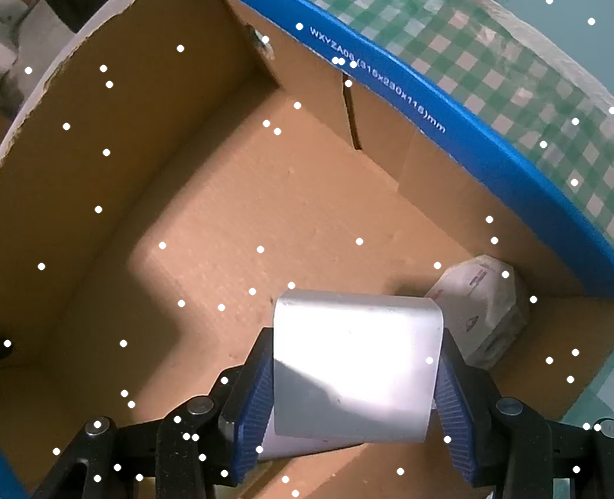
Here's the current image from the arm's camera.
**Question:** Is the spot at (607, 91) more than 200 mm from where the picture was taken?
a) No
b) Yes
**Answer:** b

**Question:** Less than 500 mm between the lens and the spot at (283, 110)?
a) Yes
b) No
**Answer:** a

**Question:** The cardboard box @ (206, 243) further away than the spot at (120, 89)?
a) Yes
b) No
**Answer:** a

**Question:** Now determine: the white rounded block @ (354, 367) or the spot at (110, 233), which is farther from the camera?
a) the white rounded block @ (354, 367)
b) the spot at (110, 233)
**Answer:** b

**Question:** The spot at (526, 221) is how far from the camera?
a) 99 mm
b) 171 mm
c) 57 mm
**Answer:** a

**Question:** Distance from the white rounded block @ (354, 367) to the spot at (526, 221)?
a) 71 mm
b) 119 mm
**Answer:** a

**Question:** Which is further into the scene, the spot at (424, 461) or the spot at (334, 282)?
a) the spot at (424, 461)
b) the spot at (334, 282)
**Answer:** b

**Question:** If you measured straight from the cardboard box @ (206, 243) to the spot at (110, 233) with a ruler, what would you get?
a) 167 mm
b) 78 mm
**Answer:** b

